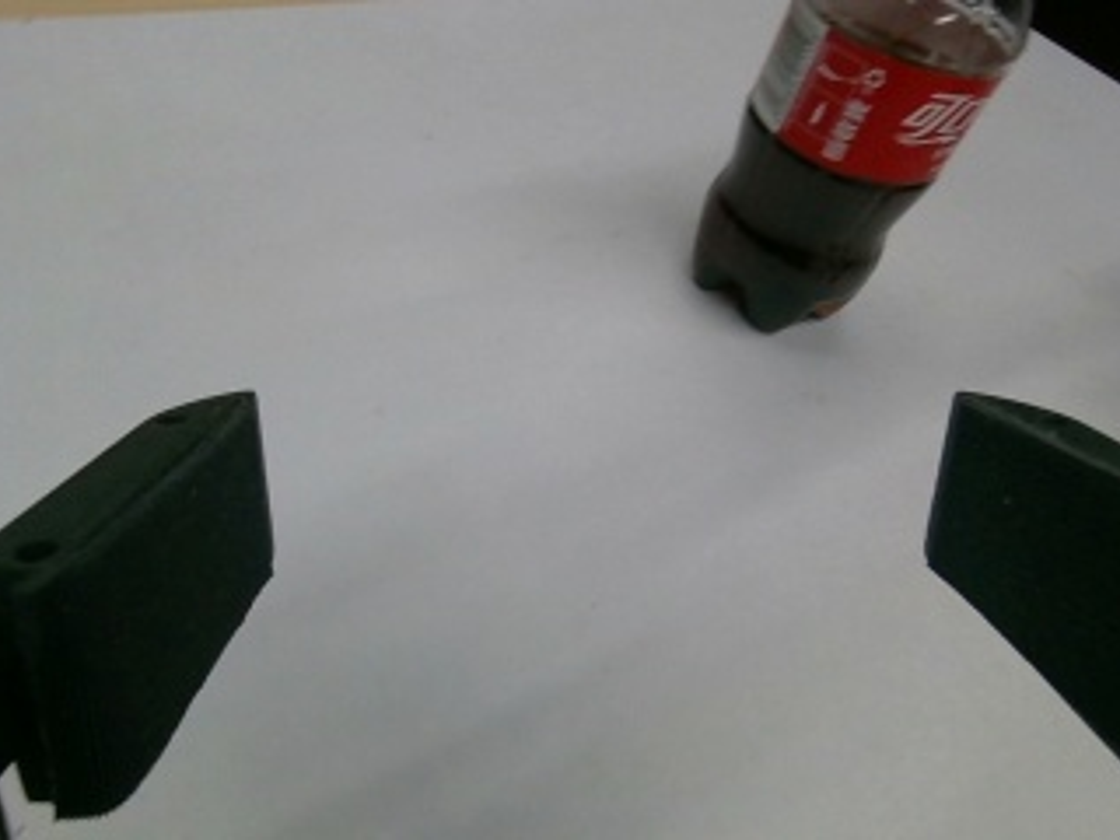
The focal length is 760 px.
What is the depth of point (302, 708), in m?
0.160
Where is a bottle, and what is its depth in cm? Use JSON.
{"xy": [887, 68], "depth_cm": 19.1}
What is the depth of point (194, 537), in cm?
7.6
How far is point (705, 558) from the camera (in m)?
0.204
